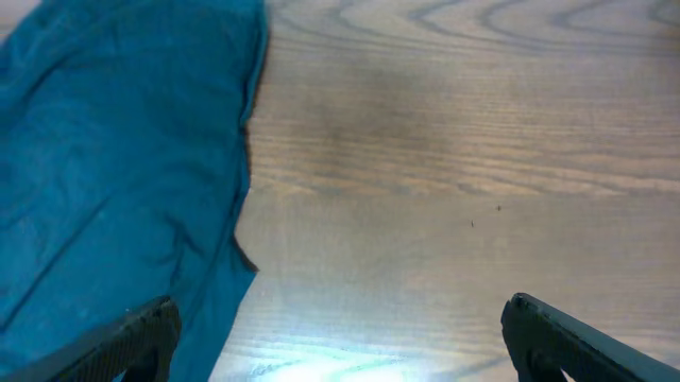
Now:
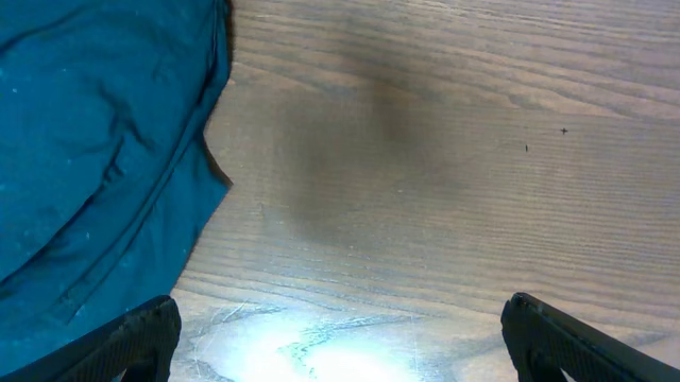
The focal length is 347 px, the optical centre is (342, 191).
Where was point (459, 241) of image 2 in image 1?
[427, 299]
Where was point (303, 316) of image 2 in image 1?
[318, 365]
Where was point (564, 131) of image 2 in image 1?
[499, 208]
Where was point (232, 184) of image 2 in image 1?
[258, 270]
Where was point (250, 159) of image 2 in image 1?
[270, 250]
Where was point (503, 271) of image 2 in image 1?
[461, 319]
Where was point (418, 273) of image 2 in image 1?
[399, 325]
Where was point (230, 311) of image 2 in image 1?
[264, 366]
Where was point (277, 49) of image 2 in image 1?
[283, 163]
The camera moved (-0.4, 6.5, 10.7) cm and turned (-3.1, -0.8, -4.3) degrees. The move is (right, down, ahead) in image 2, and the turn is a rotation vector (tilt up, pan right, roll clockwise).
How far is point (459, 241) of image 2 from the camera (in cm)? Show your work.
Match in image 1: (427, 299)
Lens distortion: small
Corrected for the turn = (427, 299) rotated by (3.1, 0.8, 4.3) degrees = (423, 285)
Disparity in y = 285 − 241 = 44 px
Pixels from centre = 285 − 191 = 94 px
Depth = (focal length × move down − pixels from centre × move ahead) ÷ disparity = (347 × 6.5 − 94 × 10.7) ÷ 44 = (2255.5 − 1005.8) ÷ 44 = 1249.7 ÷ 44 = 28.4 cm
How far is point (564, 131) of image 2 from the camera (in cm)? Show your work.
Match in image 1: (499, 208)
Lens distortion: small
Corrected for the turn = (499, 208) rotated by (3.1, 0.8, 4.3) degrees = (504, 201)
Disparity in y = 201 − 131 = 70 px
Pixels from centre = 201 − 191 = 10 px
Depth = (focal length × move down − pixels from centre × move ahead) ÷ disparity = (347 × 6.5 − 10 × 10.7) ÷ 70 = (2255.5 − 107) ÷ 70 = 2148.5 ÷ 70 = 30.7 cm
